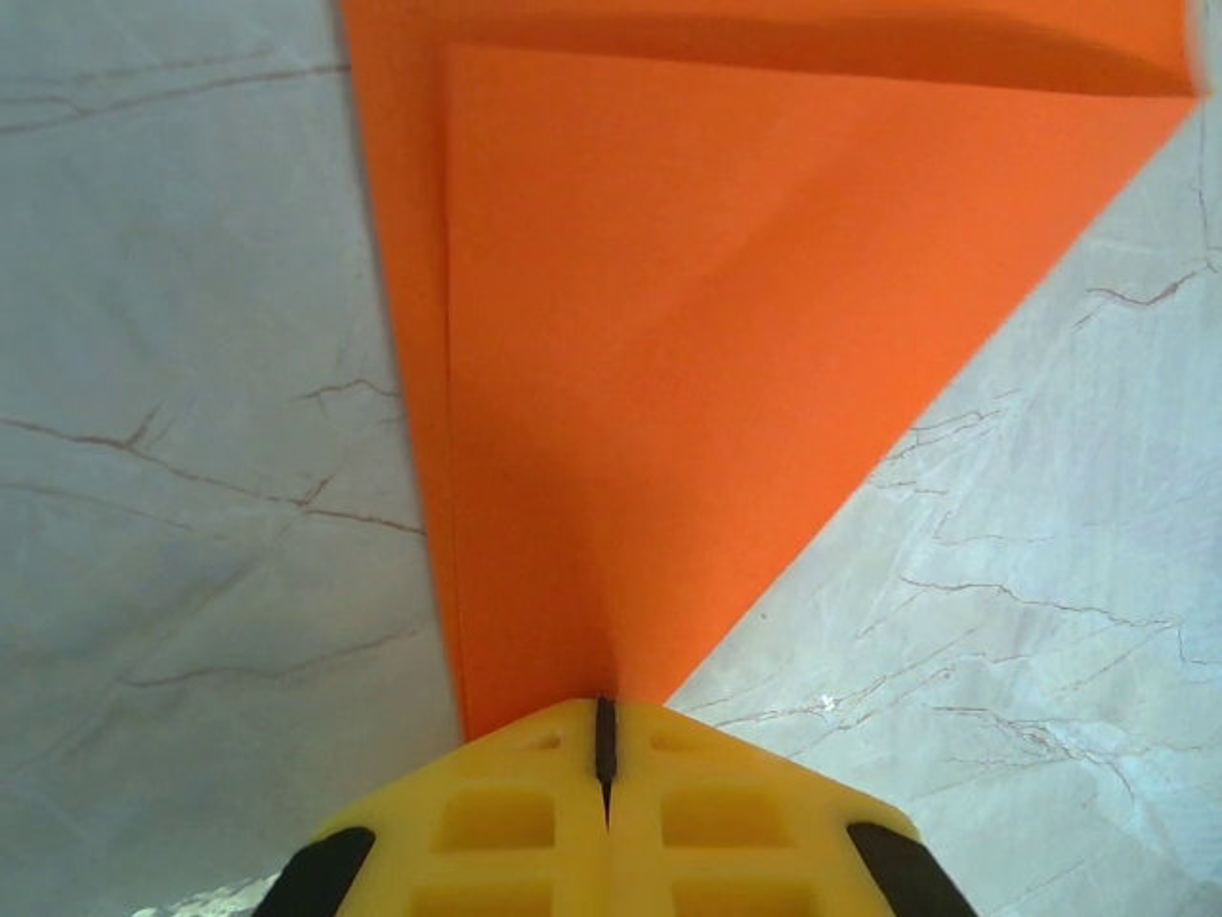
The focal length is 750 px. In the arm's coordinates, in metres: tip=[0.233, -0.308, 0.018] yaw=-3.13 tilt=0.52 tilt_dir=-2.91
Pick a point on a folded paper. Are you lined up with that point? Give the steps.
Folded paper: at (724, 323)
Going straight down, the gripper lands at: (597, 734)
Gap right in the picture ≈ 0.016 m
Gap up in the picture ≈ 0.051 m
Picture right, in the arm's axes = (cos(yaw), sin(yaw)) = (cos(-3.13), sin(-3.13)) = (-1.000, -0.012)
Picture up, in the arm's axes = (-sin(yaw), cos(yaw)) = (0.012, -1.000)
Move = gap right * picture right + gap up * picture up = 0.016 * (-1.000, -0.012) + 0.051 * (0.012, -1.000) = (-0.015, -0.051) m
Target = tip + move = (0.233, -0.308) + (-0.015, -0.051) = (0.218, -0.359) m
Length of the move = sqrt((-0.015)^2 + (-0.051)^2) = 0.053 m
Lined up (within 0.02 m)? 0.053 >= 0.02, so no
